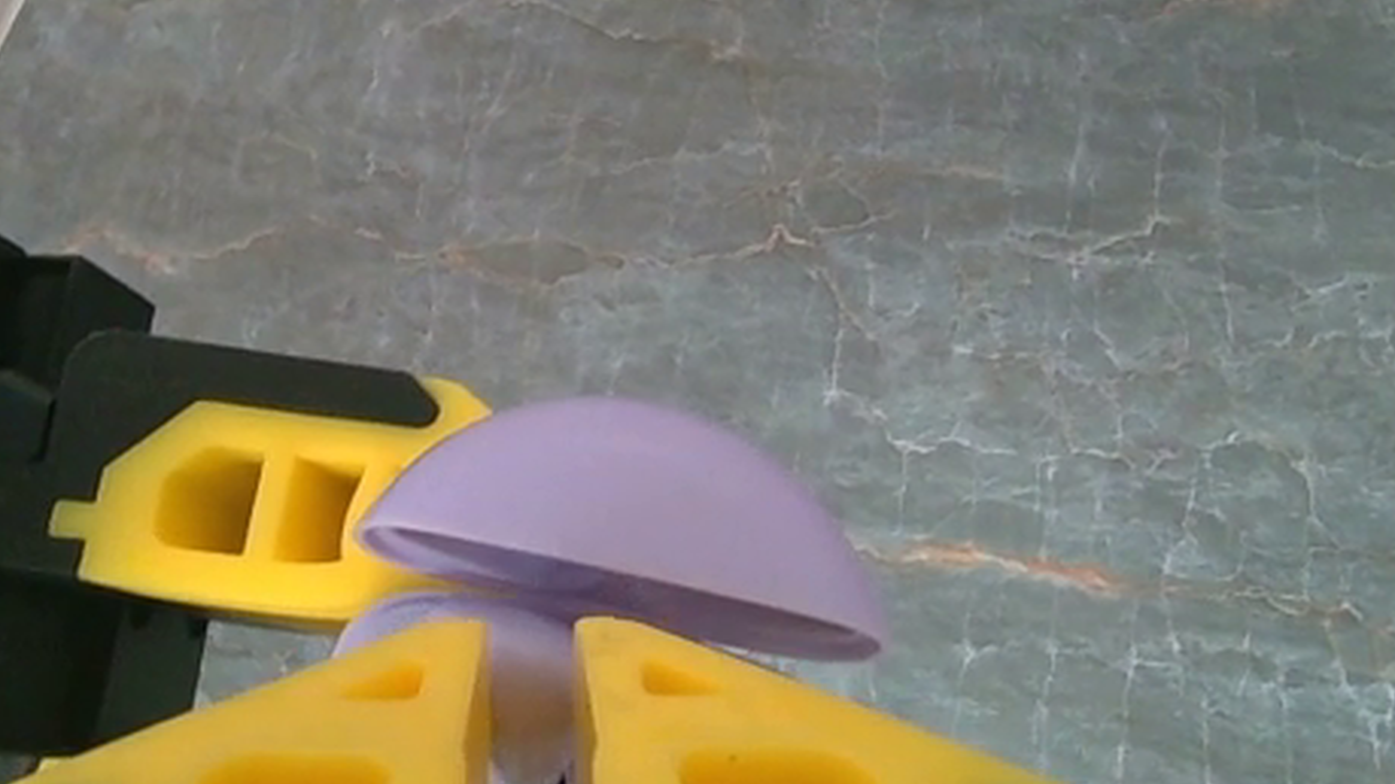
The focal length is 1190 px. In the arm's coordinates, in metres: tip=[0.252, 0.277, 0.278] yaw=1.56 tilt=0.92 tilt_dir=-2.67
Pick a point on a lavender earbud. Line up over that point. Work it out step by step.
Lavender earbud: pixel (527, 724)
Spot straight below the gripper: (561, 669)
Gap right in the image ≈ -0.004 m
Gap up in the image ≈ -0.004 m
Image right, in the arm's axes = (cos(yaw), sin(yaw)) = (cos(1.56), sin(1.56)) = (0.011, 1.000)
Image up, in the arm's axes = (-sin(yaw), cos(yaw)) = (-1.000, 0.011)
Move = gap right * image right + gap up * image up = -0.004 * (0.011, 1.000) + (-0.004) * (-1.000, 0.011) = (0.004, -0.004) m
New position = tip + move = (0.252, 0.277) + (0.004, -0.004) = (0.256, 0.273) m
Length of the move = sqrt(0.004^2 + (-0.004)^2) = 0.006 m
Lined up to begin with (within 0.02 m)? 0.006 < 0.02, so yes
